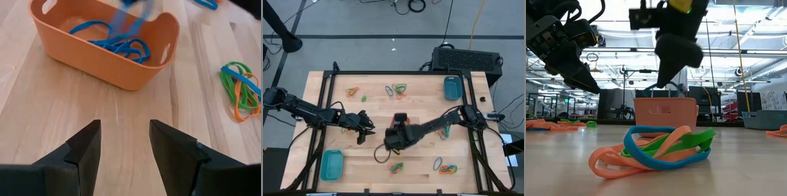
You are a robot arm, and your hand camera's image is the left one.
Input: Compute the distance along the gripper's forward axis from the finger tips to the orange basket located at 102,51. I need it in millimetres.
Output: The orange basket located at 102,51: 74 mm.
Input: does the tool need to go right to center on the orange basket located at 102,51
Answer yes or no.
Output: no
